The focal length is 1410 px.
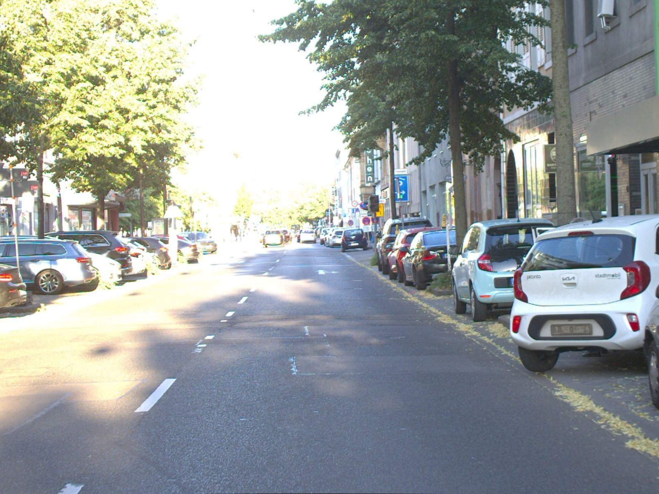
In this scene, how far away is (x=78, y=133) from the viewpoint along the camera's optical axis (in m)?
48.5

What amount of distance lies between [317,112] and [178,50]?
71.2 ft

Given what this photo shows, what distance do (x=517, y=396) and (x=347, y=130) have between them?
43.6 m

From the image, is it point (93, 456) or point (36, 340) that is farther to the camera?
point (36, 340)

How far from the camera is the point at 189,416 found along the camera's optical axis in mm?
11430

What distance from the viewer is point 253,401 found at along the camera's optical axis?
12.4 meters

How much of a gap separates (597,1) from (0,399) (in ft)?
75.6

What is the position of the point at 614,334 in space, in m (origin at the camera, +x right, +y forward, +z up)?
(2.68, 13.35, -0.82)

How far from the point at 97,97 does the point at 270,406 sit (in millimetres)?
28028

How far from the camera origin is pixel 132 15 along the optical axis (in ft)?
168

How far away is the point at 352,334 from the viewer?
20.2 meters

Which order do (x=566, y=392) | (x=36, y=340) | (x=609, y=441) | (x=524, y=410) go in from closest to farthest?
(x=609, y=441) < (x=524, y=410) < (x=566, y=392) < (x=36, y=340)

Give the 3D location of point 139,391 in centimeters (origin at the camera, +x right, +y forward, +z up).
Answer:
(-182, 1347, -138)

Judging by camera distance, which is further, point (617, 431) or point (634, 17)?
point (634, 17)

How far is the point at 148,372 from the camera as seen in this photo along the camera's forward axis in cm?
1534

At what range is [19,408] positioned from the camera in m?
12.4

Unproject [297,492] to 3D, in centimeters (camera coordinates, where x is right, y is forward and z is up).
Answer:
(-18, 811, -140)

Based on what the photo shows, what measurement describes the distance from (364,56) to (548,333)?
15842 millimetres

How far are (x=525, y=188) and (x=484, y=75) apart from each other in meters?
14.6

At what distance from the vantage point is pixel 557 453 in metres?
9.65

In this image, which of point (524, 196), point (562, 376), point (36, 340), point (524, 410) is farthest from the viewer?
point (524, 196)

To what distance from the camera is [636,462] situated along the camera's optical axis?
30.2ft
